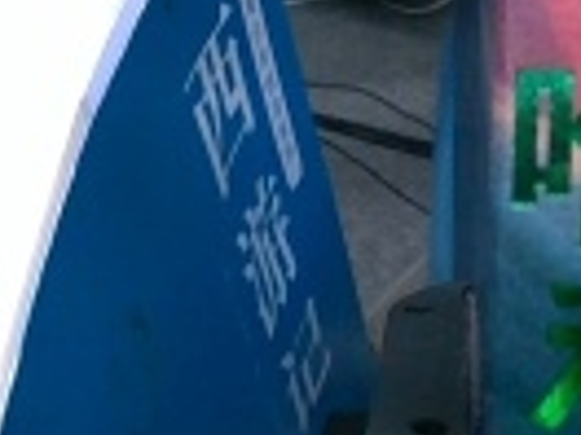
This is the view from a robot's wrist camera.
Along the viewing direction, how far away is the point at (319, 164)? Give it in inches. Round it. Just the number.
8

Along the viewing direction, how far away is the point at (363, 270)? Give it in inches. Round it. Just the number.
54

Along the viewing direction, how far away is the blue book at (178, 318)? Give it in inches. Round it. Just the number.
5

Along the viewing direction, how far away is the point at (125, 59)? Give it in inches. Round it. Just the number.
5

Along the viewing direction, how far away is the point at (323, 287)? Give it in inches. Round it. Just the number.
9

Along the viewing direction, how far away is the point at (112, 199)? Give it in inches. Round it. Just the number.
5

